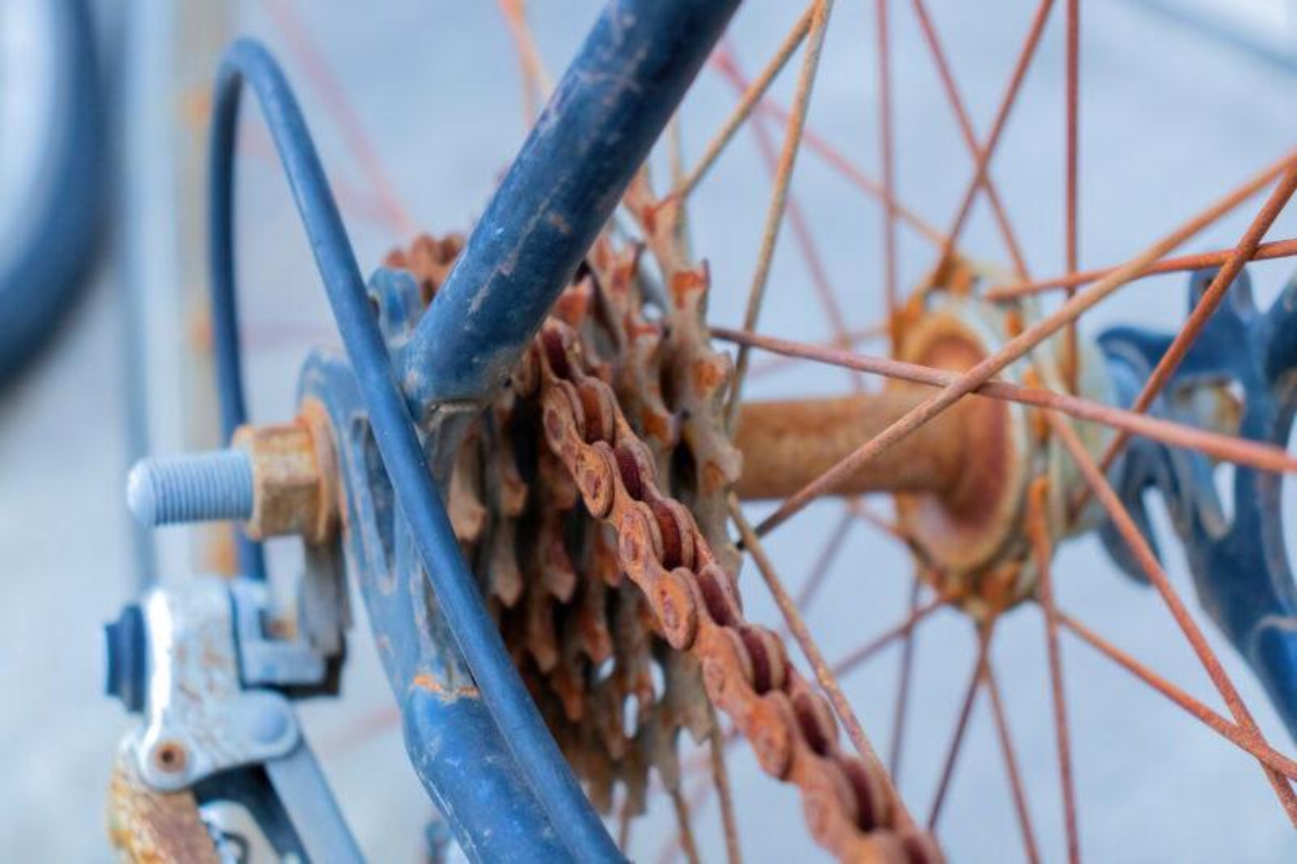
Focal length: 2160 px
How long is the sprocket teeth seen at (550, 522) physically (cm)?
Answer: About 10.8 cm.
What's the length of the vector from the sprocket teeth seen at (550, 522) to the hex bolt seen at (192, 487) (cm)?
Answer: About 6.0 cm.
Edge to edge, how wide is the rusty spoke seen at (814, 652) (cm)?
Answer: About 0.2 cm.
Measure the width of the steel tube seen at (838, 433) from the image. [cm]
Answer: About 1.8 cm.
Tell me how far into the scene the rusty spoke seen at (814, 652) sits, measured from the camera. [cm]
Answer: About 34.7 cm.
